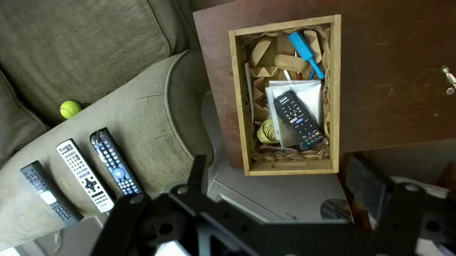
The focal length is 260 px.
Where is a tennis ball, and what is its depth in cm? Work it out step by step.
Location: (70, 109)
Edges: (60, 114), (77, 103)
Size in the image = √((77 - 60)² + (114 - 103)²) = 20 px
Real size ≈ 5.9 cm
Depth = focal length · real size / size in the image = 260 · 5.9 / 20 = 76.7 cm
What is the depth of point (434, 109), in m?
0.574
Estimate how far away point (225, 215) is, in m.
0.091
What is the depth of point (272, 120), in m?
0.592
